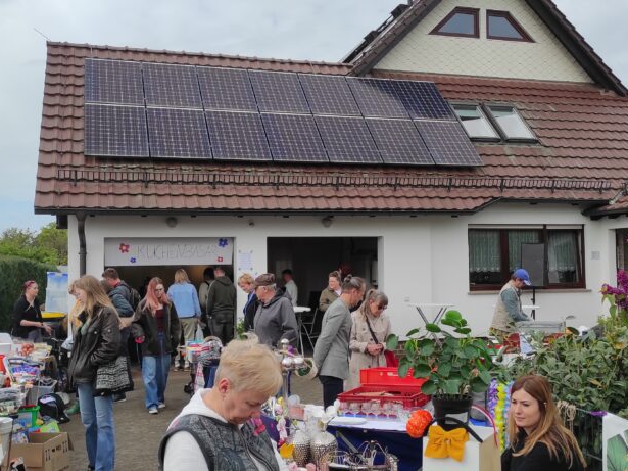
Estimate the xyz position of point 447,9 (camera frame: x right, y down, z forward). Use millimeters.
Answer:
(3058, -5159, 17043)

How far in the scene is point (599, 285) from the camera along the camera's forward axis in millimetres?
14013

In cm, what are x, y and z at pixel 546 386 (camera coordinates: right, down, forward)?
(125, 81, 398)

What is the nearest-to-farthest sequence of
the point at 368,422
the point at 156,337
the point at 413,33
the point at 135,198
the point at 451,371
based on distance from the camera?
the point at 451,371
the point at 368,422
the point at 156,337
the point at 135,198
the point at 413,33

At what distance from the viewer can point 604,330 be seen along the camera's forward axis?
647cm

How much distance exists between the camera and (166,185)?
39.6 ft

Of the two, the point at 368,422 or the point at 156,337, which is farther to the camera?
the point at 156,337

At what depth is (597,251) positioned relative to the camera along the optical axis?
1411 cm

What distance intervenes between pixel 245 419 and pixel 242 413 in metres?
0.05

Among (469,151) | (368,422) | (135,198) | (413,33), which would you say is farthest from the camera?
(413,33)

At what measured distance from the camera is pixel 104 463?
674 centimetres

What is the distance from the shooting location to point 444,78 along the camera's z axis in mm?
16969

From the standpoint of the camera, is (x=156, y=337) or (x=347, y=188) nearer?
(x=156, y=337)

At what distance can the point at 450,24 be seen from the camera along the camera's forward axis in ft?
56.3

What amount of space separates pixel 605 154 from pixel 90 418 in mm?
11964

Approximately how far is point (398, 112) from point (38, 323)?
305 inches

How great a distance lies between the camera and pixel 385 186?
12991 mm

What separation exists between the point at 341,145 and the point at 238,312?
3.62 meters

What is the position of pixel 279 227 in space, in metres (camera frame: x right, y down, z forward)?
(-0.58, -0.14, 12.64)

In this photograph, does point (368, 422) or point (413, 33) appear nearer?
point (368, 422)

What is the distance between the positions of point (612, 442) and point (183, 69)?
12611mm

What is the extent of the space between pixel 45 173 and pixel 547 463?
390 inches

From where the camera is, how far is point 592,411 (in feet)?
16.8
